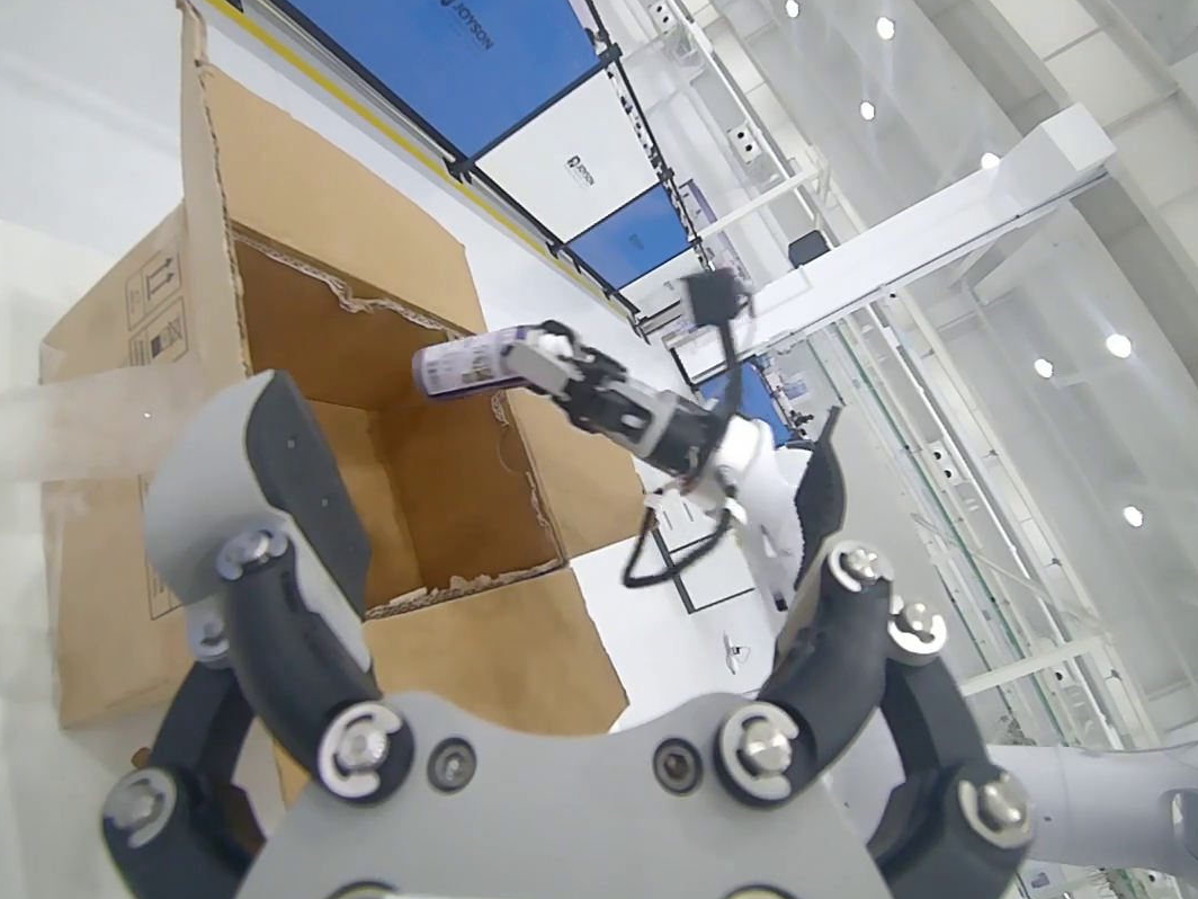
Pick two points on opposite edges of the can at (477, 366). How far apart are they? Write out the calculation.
Real size ≈ 4.3 cm
Edges: (471, 337), (484, 392)
Size in the image = √((484 - 471)² + (392 - 337)²) = 57 px
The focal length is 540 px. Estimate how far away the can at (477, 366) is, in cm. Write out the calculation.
Depth = focal length × real size / size in the image = 540 × 4.3 / 57 = 40.7 cm
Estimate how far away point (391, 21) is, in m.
2.219
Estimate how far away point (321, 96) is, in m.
2.122
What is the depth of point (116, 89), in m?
1.229
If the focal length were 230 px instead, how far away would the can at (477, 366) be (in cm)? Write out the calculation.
Depth = focal length × real size / size in the image = 230 × 4.3 / 57 = 17.4 cm
